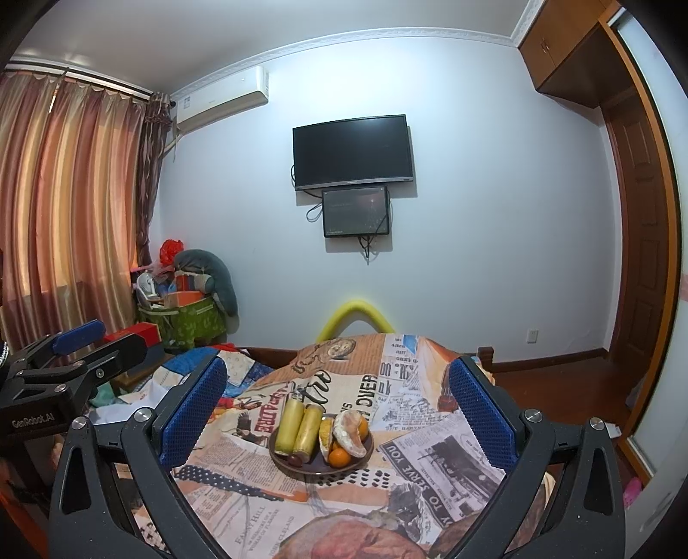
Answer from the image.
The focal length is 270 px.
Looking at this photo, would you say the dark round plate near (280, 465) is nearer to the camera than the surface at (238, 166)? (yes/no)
Yes
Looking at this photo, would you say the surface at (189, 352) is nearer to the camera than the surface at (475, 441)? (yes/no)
No
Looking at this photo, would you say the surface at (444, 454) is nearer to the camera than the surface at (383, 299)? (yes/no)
Yes
